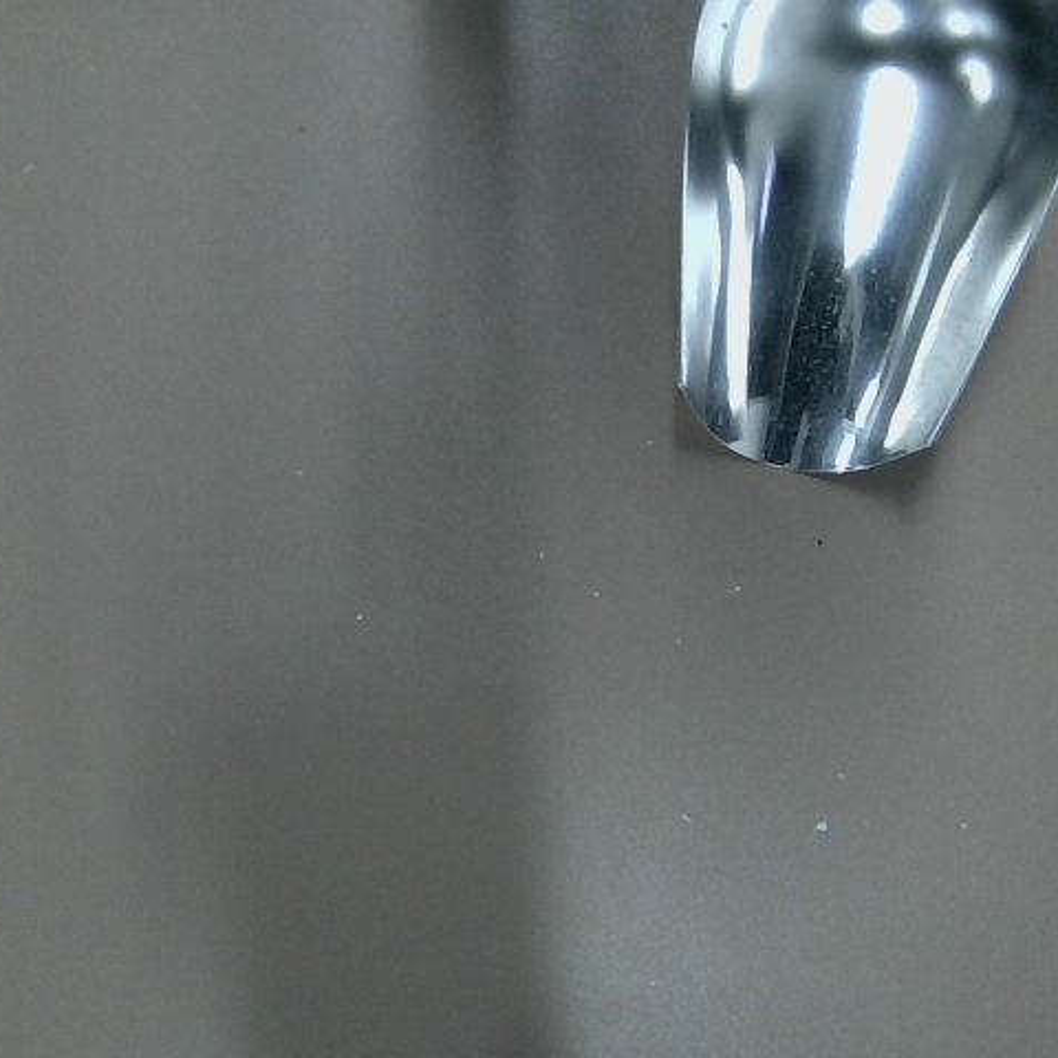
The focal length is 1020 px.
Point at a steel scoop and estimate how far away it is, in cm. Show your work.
Pixel: (878, 144)
Edge pixels: (683, 228), (1031, 238)
Apparent size = √((1031 - 683)² + (238 - 228)²) = 348 px
Physical size ≈ 8.7 cm
Distance from the camera = focal length · physical size / apparent size = 1020 · 8.7 / 348 = 25.5 cm
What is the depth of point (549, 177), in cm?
28.7
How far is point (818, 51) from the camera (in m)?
0.256
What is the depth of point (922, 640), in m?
0.286
